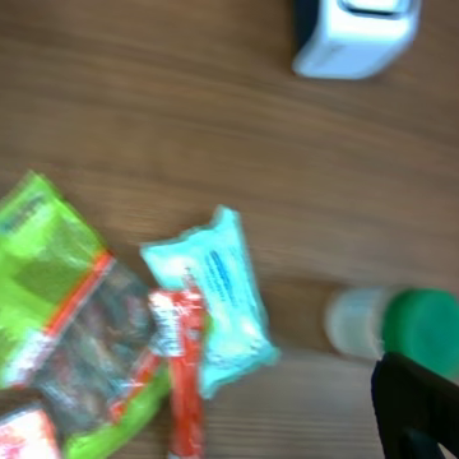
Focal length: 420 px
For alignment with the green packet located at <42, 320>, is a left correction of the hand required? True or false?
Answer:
True
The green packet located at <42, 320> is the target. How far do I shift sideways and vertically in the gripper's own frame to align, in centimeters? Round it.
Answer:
Left: 8 centimeters; down: 9 centimeters
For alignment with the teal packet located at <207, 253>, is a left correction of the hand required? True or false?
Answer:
False
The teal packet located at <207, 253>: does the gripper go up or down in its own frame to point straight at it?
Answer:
Down
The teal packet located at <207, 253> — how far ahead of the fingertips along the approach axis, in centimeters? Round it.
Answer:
Approx. 20 centimeters
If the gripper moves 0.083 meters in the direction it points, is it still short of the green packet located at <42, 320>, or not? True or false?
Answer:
True
